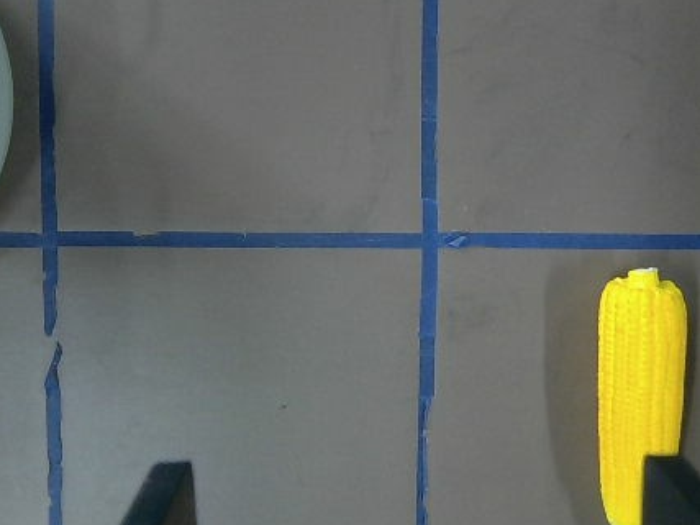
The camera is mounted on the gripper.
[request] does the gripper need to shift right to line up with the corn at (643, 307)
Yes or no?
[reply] Yes
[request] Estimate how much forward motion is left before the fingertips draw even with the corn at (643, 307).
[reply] 28.2 centimeters
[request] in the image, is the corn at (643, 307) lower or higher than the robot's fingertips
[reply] Higher
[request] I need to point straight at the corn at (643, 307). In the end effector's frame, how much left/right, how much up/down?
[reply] 15.2 centimeters to the right; 3.1 centimeters down
